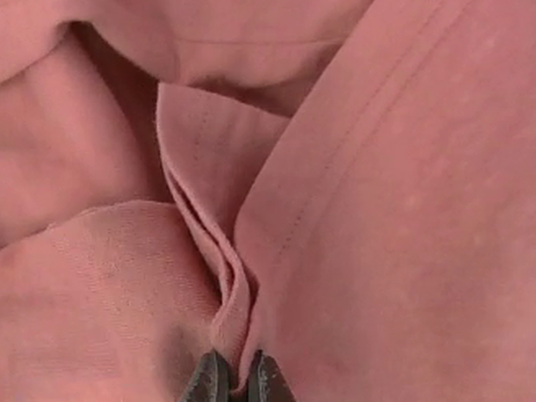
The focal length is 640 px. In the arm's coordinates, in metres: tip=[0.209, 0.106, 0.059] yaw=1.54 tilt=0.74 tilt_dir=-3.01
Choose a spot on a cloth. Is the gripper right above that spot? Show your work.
Cloth: pixel (111, 133)
Where the gripper would land: (259, 335)
Gap right in the image: about -0.043 m
Gap up in the image: about 0.059 m
Image right, in the arm's axes = (cos(yaw), sin(yaw)) = (cos(1.54), sin(1.54)) = (0.031, 1.000)
Image up, in the arm's axes = (-sin(yaw), cos(yaw)) = (-1.000, 0.031)
Move = gap right * image right + gap up * image up = -0.043 * (0.031, 1.000) + 0.059 * (-1.000, 0.031) = (-0.060, -0.041) m
Goal = tip + move = (0.209, 0.106) + (-0.060, -0.041) = (0.149, 0.065) m
Distance to move = sqrt((-0.060)^2 + (-0.041)^2) = 0.073 m
Lined up (within 0.02 m)? 0.073 >= 0.02, so no
